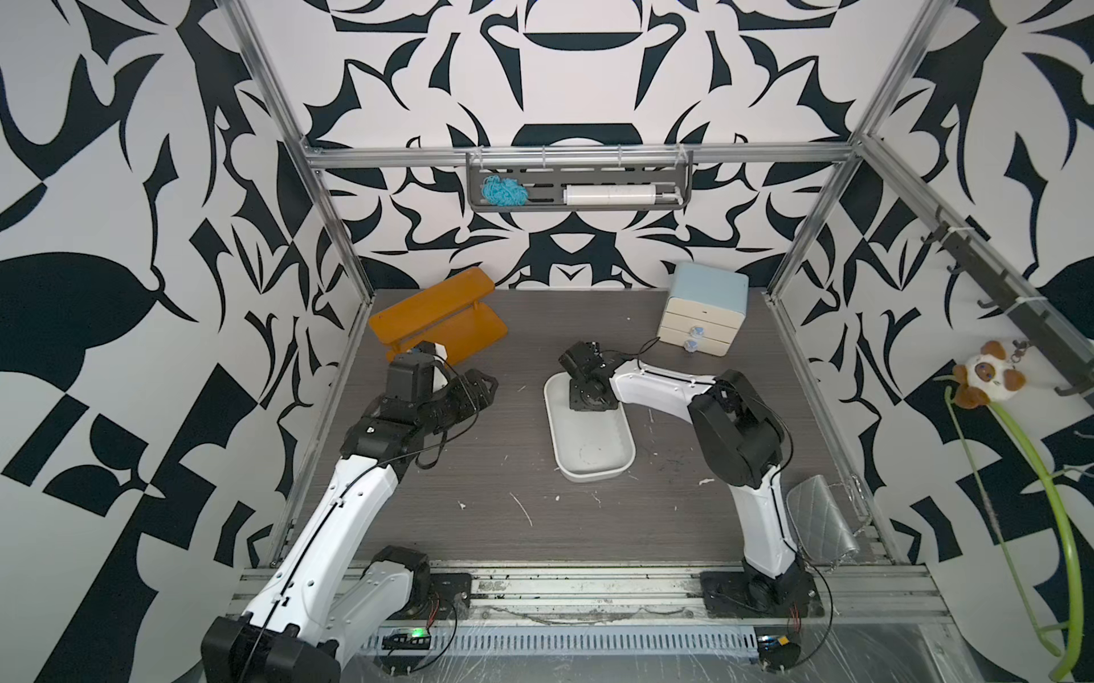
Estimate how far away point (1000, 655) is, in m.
0.680
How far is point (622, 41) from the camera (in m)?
0.792
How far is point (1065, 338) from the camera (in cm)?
54.4
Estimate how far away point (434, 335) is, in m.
1.104
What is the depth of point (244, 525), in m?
0.778
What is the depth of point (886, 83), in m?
0.829
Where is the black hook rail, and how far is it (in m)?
(999, 291), 0.600 m
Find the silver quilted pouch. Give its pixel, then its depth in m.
(822, 534), 0.763 m
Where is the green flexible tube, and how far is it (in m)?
(1077, 636), 0.496 m
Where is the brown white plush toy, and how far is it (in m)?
(986, 377), 0.613 m
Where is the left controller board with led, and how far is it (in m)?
(409, 638), 0.732 m
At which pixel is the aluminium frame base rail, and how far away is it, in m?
(890, 598), 0.764 m
